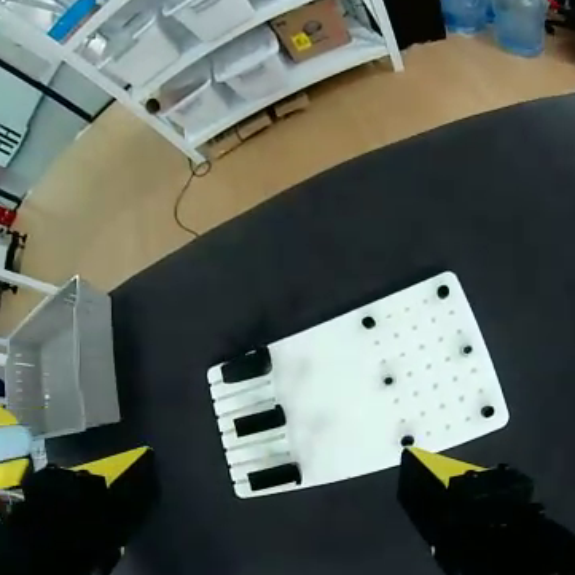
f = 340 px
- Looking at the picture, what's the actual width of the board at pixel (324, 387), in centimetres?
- Just about 15.8 centimetres.
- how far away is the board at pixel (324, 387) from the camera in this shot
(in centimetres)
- I'd say 33.4 centimetres.
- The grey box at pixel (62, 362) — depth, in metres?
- I'd estimate 0.569 metres.
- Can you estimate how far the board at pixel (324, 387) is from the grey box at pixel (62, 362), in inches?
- Somewhere around 21.4 inches.
